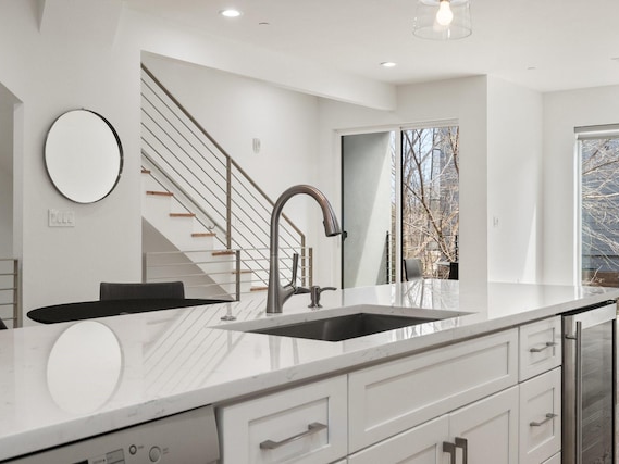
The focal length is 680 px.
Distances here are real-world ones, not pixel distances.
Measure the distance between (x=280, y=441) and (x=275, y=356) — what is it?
0.17 metres

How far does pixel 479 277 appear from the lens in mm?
7320

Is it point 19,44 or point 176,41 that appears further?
point 176,41

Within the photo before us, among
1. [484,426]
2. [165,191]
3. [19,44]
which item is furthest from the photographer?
[165,191]

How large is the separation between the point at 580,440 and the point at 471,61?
4.89 metres

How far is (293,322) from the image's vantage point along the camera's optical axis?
2015 mm

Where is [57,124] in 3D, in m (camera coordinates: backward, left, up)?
(-4.39, 1.63, 0.70)

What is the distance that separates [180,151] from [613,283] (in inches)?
210

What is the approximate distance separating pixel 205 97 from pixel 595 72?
4.11 m

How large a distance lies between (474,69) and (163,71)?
3.13 meters

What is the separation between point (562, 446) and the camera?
241cm

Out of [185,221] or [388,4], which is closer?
[388,4]

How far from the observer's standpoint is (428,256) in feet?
26.4

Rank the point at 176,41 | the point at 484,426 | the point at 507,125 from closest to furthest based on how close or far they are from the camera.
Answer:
the point at 484,426 < the point at 176,41 < the point at 507,125

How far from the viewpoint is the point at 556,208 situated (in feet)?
27.4

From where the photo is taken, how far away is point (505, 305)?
7.42 ft

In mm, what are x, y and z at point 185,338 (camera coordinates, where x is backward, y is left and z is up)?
(-1573, 286, -246)

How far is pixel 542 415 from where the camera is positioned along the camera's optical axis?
227cm

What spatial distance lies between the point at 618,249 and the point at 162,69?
18.4 ft

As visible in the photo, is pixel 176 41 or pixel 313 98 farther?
pixel 313 98

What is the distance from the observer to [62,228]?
175 inches

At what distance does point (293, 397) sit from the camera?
4.20ft

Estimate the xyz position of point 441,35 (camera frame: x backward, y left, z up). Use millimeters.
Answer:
(-3153, -607, 908)
